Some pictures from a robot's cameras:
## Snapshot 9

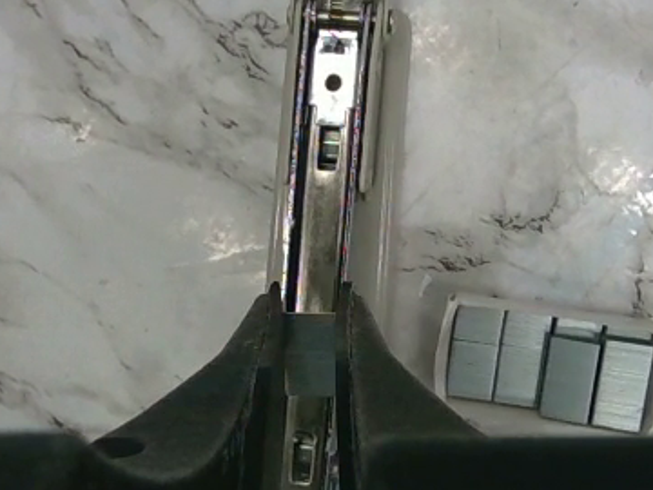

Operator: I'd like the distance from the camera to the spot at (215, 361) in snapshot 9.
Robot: Roughly 10.8 centimeters.
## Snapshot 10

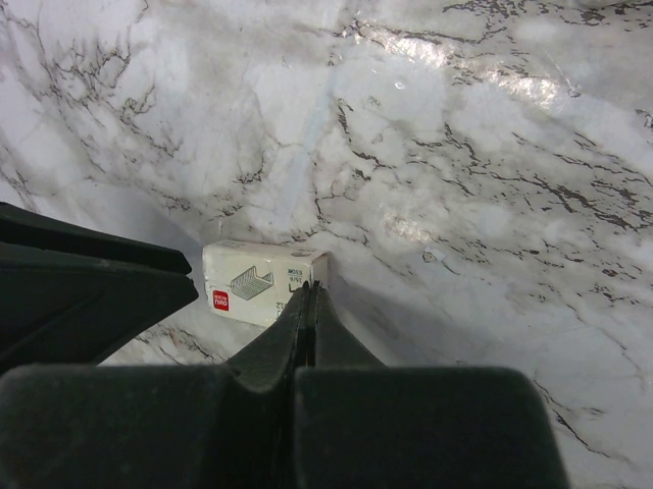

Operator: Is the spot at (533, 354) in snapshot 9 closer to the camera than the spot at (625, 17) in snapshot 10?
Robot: No.
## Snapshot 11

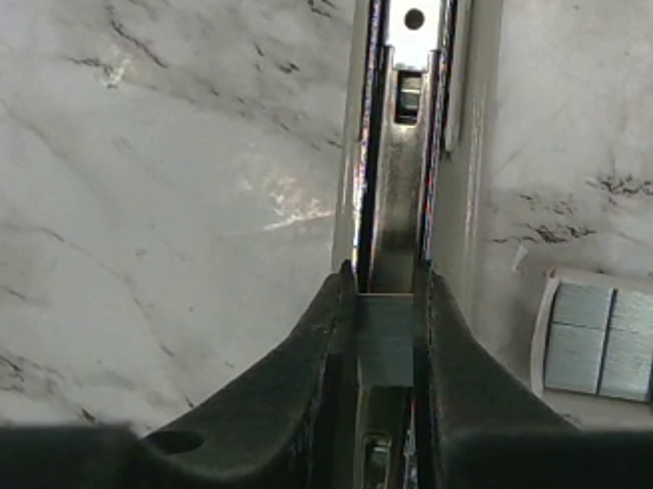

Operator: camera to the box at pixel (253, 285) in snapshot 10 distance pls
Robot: Roughly 16.3 centimeters.
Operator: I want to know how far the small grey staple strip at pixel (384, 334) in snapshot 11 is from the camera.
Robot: Roughly 15.7 centimeters.
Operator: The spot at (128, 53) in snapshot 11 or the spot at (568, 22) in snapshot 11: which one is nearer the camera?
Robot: The spot at (568, 22) in snapshot 11.
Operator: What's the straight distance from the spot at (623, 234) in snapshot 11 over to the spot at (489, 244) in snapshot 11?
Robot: Roughly 3.1 centimeters.
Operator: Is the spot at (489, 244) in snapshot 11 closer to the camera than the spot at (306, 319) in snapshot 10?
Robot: No.
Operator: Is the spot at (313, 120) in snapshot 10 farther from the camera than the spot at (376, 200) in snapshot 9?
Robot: No.
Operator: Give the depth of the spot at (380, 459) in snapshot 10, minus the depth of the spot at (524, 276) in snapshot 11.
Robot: -15.4 centimeters.
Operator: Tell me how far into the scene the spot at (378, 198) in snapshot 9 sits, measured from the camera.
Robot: Roughly 19.3 centimeters.
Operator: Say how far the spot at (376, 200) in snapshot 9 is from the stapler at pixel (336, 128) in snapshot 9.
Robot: Roughly 2.8 centimeters.
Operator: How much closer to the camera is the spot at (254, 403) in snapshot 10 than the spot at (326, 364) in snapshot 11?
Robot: 5.7 centimeters.
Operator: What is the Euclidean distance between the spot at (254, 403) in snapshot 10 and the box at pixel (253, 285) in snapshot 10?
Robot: Roughly 12.1 centimeters.
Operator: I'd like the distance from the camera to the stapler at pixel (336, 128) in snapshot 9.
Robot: Roughly 17.1 centimeters.
